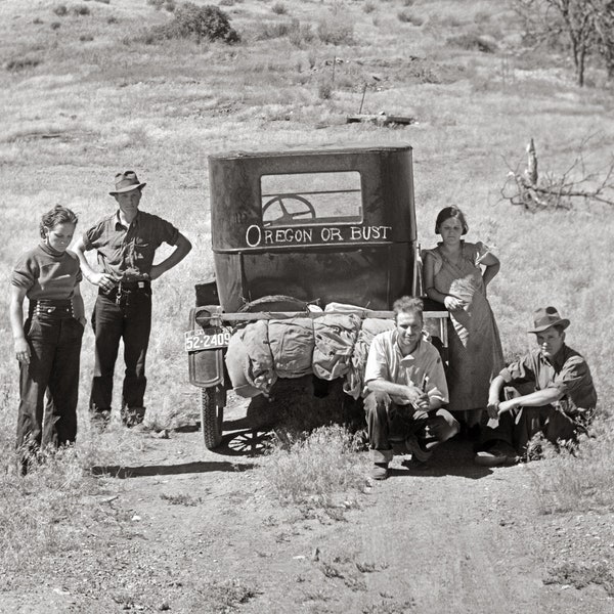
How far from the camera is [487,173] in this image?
22.5 meters

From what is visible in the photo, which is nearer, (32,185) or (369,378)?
(369,378)

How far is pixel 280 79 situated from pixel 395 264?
27.8 m

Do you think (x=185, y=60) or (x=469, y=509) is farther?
(x=185, y=60)

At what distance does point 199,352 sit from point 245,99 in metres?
24.6

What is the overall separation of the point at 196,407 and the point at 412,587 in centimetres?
399

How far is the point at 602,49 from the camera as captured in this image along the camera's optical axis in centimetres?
3825

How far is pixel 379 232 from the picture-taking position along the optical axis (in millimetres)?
7652

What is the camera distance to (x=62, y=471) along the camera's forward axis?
6.58 m

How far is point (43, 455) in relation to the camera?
6.71 m

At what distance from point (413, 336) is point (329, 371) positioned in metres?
0.63

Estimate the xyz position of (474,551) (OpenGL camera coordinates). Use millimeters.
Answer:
(902, -1316, -5508)

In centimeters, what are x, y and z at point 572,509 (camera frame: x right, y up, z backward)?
(154, -117, -593)

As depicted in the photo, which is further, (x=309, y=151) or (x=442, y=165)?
(x=442, y=165)

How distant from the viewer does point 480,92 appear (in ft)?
112

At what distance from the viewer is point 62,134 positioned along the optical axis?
27438 mm

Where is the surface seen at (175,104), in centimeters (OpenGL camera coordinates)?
(-395, 607, -3067)

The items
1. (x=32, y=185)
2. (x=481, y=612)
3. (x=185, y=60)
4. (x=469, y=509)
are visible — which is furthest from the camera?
(x=185, y=60)

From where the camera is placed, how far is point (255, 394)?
23.0ft

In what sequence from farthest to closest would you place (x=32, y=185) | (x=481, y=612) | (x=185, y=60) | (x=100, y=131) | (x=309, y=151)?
(x=185, y=60) → (x=100, y=131) → (x=32, y=185) → (x=309, y=151) → (x=481, y=612)

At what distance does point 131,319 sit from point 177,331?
2895mm

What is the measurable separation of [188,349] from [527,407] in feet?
7.83

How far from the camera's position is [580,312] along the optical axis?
38.1 ft
